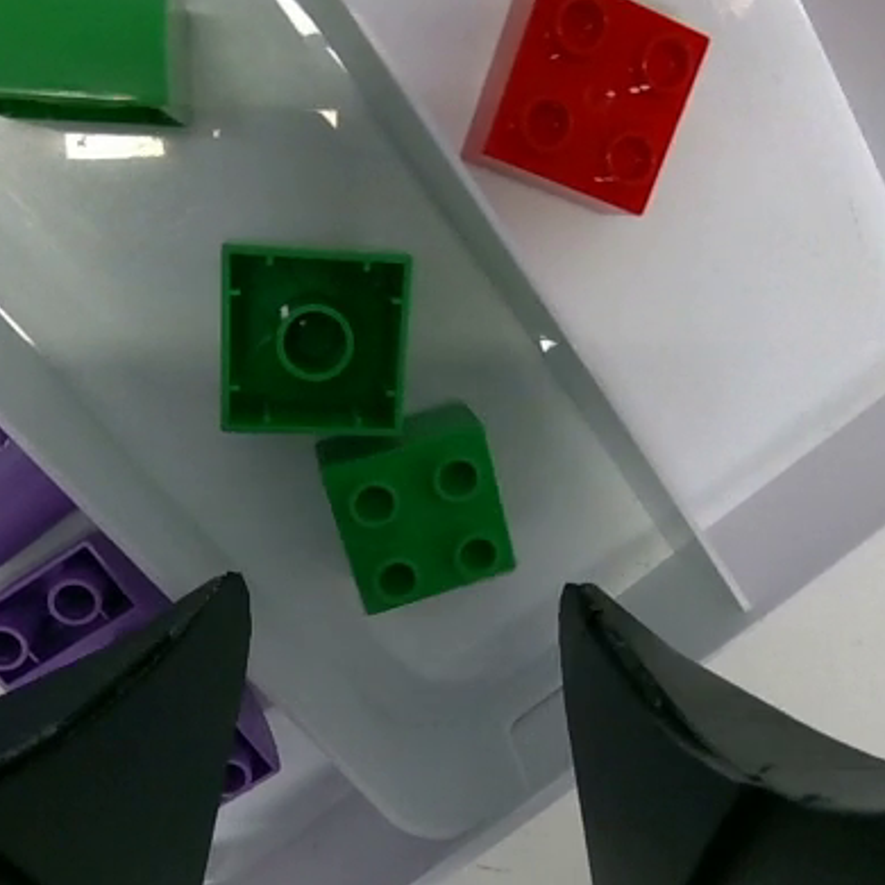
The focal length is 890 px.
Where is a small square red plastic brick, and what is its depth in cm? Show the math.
Pixel: (593, 71)
Edges: (495, 56), (677, 121)
Apparent size = √((677 - 495)² + (121 - 56)²) = 193 px
Physical size ≈ 3.4 cm
Depth = focal length · physical size / apparent size = 890 · 3.4 / 193 = 15.7 cm
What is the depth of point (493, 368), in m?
0.183
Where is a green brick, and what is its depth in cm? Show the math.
Pixel: (418, 507)
Edges: (339, 530), (496, 484)
Apparent size = √((496 - 339)² + (530 - 484)²) = 164 px
Physical size ≈ 3.0 cm
Depth = focal length · physical size / apparent size = 890 · 3.0 / 164 = 16.3 cm
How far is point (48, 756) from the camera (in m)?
0.076
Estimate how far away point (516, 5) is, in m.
0.155
